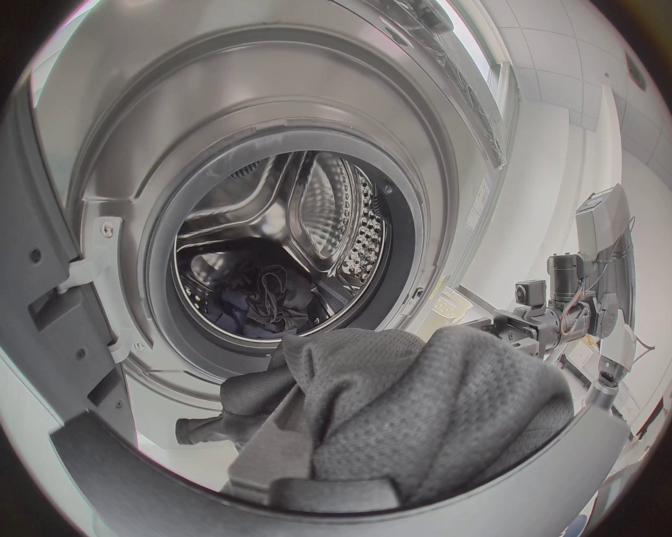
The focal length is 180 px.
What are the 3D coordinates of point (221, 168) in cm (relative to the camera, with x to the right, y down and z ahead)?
(-7.1, -6.2, 9.2)

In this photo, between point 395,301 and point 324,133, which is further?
point 395,301

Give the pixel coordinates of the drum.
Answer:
(328, 209)

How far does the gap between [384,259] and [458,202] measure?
0.477 ft

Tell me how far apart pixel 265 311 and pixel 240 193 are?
24.7 cm

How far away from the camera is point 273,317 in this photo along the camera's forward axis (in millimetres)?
310

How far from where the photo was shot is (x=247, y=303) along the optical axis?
1.066 ft

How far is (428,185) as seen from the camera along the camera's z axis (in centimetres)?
18.7

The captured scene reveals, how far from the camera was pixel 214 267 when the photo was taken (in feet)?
1.284

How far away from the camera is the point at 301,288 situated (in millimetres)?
351

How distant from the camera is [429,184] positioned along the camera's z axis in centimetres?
18.7

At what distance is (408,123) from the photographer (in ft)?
0.443

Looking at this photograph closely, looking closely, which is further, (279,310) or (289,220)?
(289,220)

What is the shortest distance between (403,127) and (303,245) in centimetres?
37.5

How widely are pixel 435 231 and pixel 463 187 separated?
0.256 ft

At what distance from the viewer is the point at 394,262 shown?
276 millimetres

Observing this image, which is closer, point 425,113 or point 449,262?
point 425,113

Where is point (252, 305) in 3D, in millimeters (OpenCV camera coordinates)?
(-158, 70, 322)
